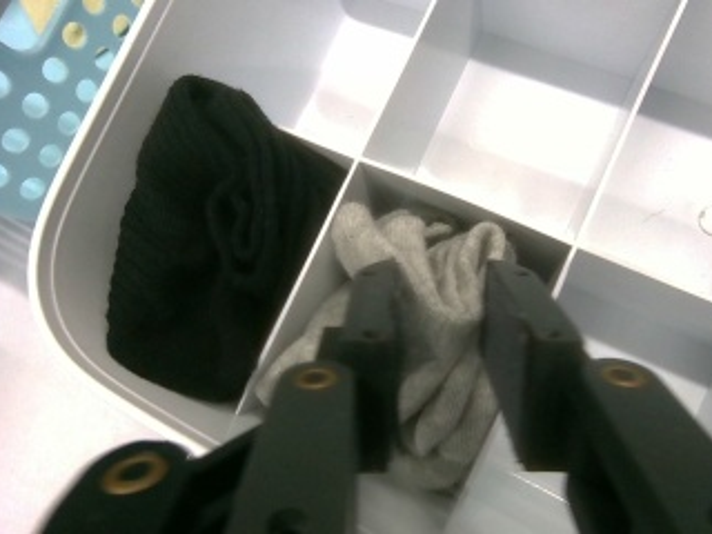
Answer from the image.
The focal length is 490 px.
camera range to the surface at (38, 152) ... 197 mm
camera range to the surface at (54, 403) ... 211 mm
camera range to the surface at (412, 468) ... 101 mm
